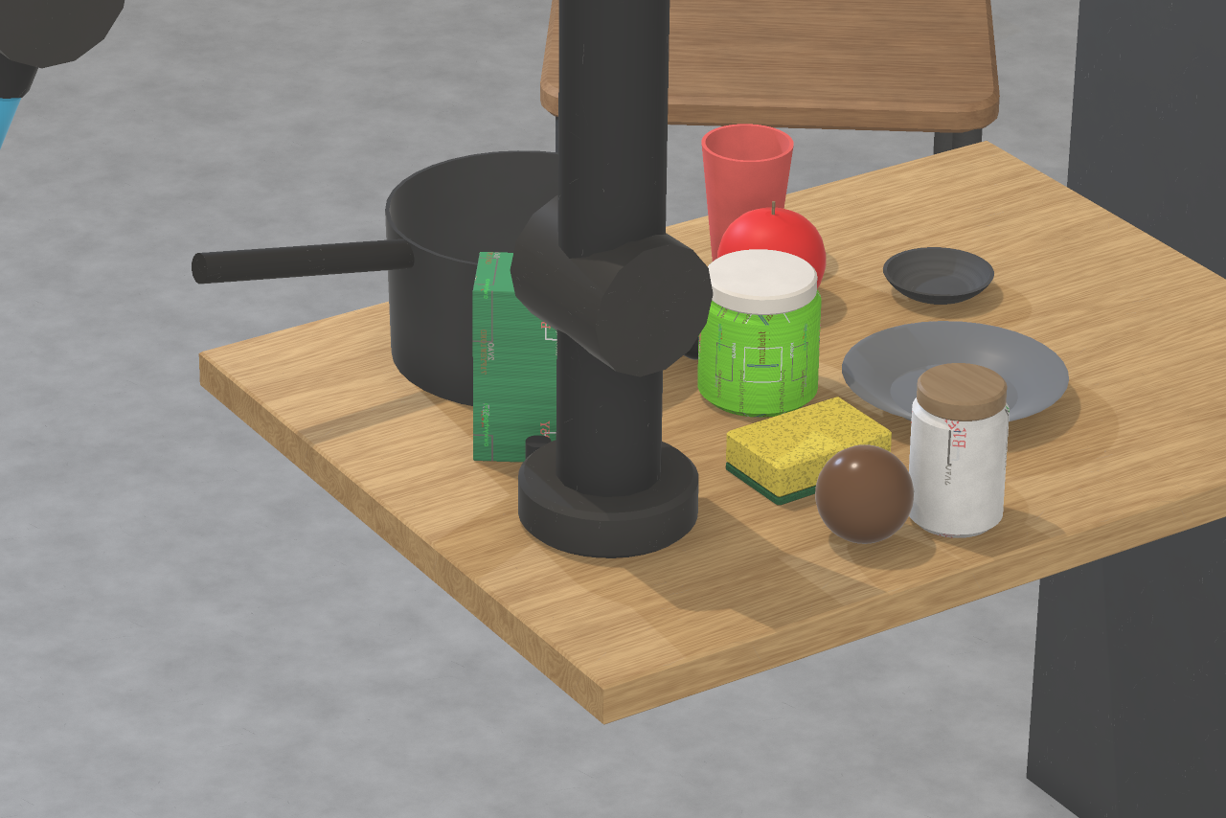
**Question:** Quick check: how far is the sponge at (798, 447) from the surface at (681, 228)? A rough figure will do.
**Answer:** 0.4 metres

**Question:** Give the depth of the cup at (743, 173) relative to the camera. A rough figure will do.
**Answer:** 3.2 metres

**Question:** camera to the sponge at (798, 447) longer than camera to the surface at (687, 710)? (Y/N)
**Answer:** N

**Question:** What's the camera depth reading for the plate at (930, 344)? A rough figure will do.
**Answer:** 3.1 metres

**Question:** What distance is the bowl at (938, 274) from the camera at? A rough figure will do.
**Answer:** 3.2 metres

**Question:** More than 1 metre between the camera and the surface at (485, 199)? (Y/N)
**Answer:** Y

